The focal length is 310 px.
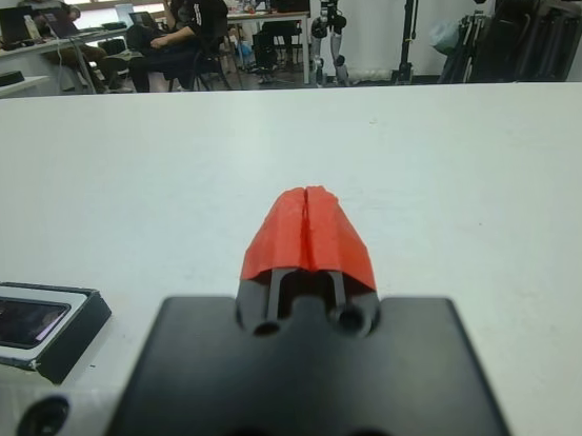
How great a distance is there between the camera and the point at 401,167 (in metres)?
0.331

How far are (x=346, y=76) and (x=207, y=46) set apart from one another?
4.674 feet

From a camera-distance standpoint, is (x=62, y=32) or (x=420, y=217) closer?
(x=420, y=217)

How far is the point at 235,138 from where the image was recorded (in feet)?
1.483

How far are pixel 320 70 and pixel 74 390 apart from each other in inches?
143.76

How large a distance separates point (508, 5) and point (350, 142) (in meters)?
2.053

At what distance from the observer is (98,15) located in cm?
383.2

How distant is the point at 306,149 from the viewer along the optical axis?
0.398m

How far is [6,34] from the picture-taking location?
2765 millimetres

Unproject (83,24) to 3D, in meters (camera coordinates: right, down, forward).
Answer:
(-2.412, -2.249, 3.750)

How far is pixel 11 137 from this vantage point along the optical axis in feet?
1.825

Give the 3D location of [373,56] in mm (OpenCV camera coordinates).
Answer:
(884, -1735, 3372)

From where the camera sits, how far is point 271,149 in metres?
0.408

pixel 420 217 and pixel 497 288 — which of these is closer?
pixel 497 288

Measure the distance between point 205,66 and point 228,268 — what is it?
9.961 ft

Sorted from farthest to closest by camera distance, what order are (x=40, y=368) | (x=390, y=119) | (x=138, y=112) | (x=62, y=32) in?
(x=62, y=32) → (x=138, y=112) → (x=390, y=119) → (x=40, y=368)

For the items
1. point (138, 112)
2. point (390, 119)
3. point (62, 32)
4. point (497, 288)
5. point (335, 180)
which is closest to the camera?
point (497, 288)

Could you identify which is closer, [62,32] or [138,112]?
[138,112]

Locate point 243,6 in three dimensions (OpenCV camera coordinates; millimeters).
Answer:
(-542, -2431, 3682)

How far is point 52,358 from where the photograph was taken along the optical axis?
15.4 cm

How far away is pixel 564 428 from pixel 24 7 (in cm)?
421.3

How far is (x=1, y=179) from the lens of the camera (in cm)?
39.3

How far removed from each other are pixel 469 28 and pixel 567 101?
2.413m
